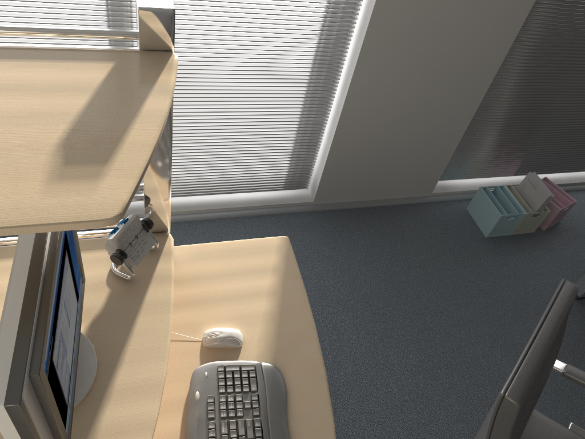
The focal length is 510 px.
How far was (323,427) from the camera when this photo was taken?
4.42ft

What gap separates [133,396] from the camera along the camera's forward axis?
3.77 feet

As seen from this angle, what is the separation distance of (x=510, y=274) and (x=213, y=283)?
1.99 meters

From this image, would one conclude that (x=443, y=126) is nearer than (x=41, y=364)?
No

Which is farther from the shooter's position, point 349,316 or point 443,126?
point 443,126

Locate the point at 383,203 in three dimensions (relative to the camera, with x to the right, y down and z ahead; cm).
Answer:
(55, -10, 308)

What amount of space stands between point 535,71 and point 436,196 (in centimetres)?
90

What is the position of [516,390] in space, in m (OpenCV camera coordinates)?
(0.52, 0.39, 1.17)

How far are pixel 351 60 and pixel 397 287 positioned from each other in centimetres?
118

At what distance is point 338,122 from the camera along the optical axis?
252 cm

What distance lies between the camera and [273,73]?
2287mm

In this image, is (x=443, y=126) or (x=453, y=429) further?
(x=443, y=126)

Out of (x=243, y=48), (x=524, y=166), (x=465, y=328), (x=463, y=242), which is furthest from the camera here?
(x=524, y=166)

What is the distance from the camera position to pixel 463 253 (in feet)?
9.66

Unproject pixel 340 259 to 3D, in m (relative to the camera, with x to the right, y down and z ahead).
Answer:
(0.26, 0.21, 2.74)

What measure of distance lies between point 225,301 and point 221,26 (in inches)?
45.1

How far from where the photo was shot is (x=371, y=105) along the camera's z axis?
2502 millimetres

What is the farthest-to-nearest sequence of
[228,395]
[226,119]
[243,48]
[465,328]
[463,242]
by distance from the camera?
[463,242] > [465,328] > [226,119] > [243,48] > [228,395]

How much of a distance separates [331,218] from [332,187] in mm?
187

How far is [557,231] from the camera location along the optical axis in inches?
128

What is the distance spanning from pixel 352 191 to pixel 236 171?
71 centimetres

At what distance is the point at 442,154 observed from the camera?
2927mm

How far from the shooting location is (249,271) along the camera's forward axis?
165cm
